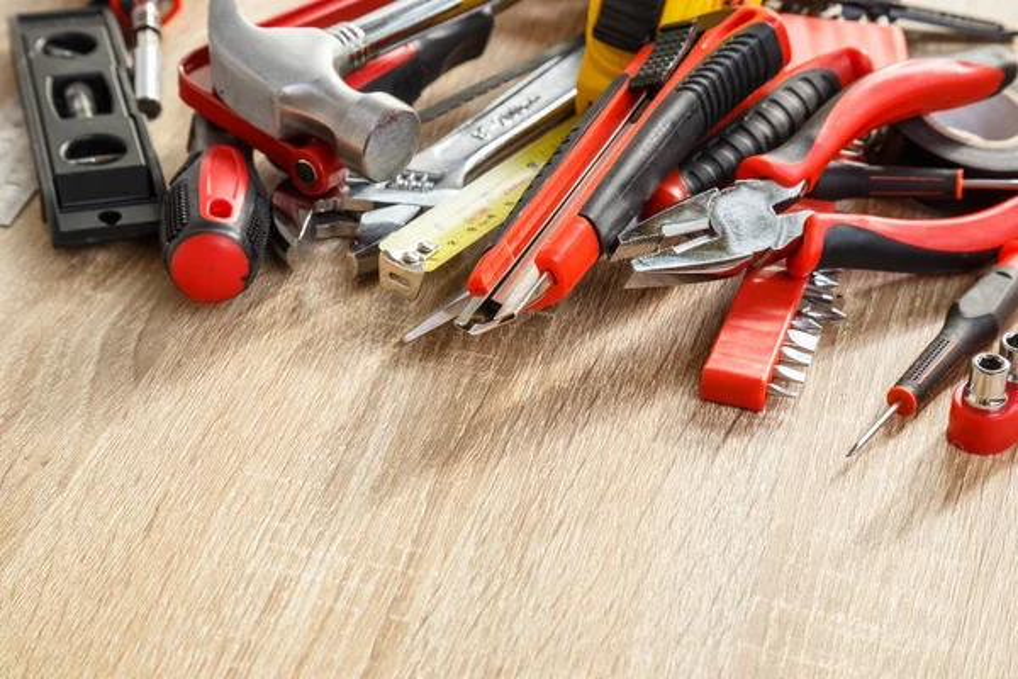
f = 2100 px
How wide must the gripper open to fit around the black handle grip at (682, 126), in centimetres?
Answer: 2.0 cm.
gripper aperture needed for the measuring tape at (462, 218), in centimetres?
Answer: 1.9 cm.
Give me the depth of the red bit holder at (755, 335). Use centimetres.
Answer: 74.4 cm.
